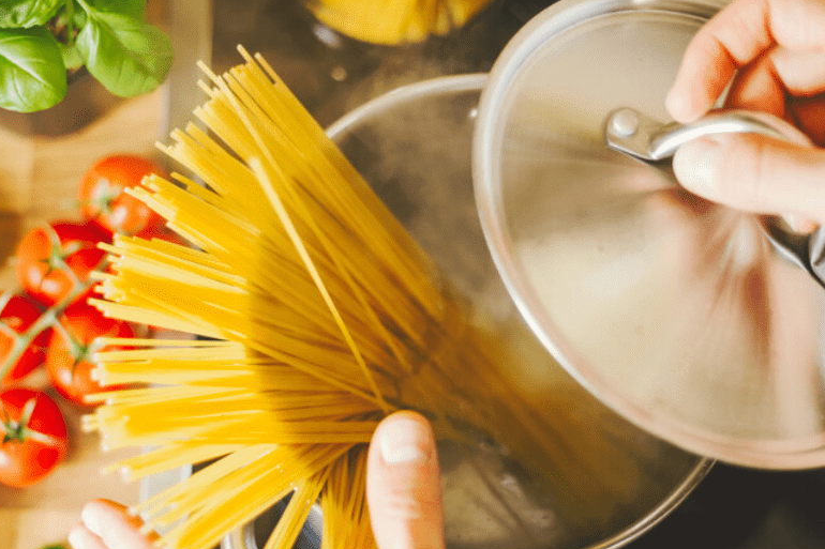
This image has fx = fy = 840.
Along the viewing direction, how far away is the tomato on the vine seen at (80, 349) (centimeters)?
39.9
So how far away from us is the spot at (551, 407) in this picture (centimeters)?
36.3
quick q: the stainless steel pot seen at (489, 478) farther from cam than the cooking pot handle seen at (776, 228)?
Yes
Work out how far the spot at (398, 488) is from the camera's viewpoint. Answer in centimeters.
27.8
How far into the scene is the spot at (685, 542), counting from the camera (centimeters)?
41.0
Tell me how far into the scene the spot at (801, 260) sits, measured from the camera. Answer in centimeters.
29.9
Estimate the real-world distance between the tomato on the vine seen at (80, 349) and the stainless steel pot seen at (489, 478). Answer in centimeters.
19.7
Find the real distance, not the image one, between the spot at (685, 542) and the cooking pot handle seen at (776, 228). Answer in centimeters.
17.9
